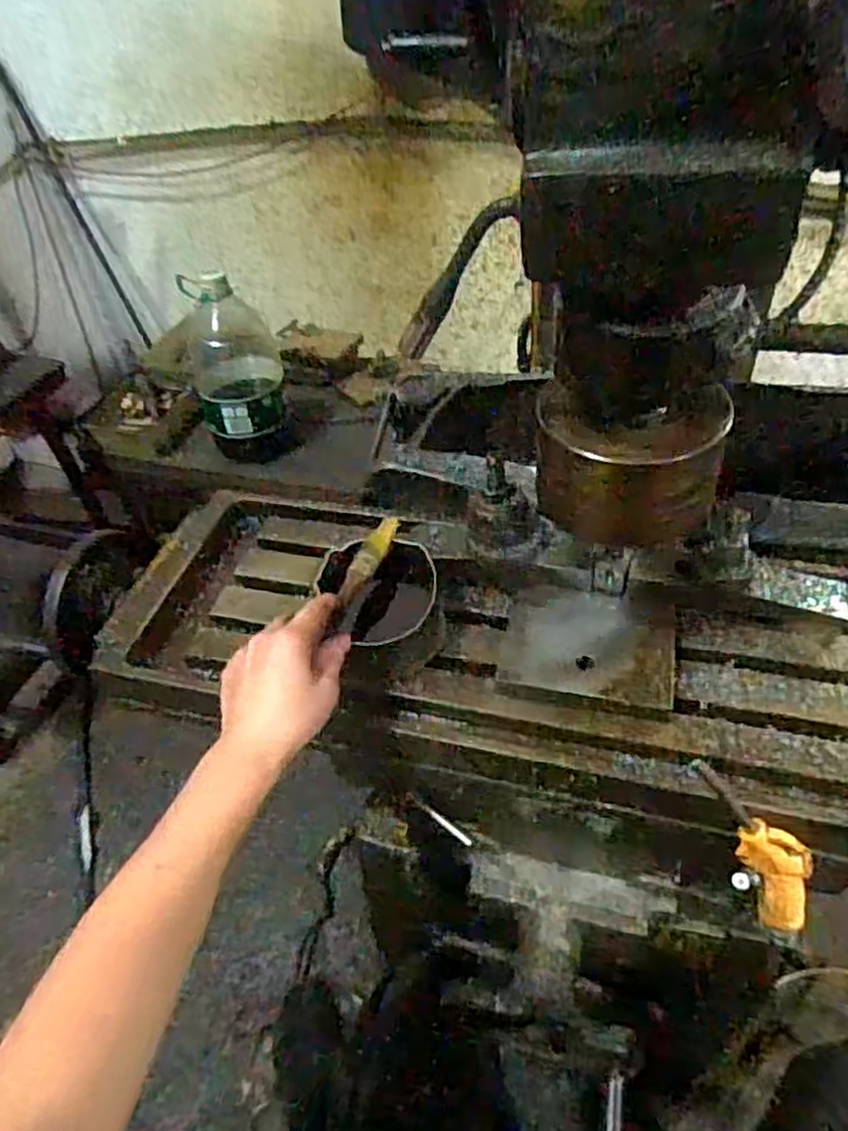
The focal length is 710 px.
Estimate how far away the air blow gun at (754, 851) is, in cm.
47.8
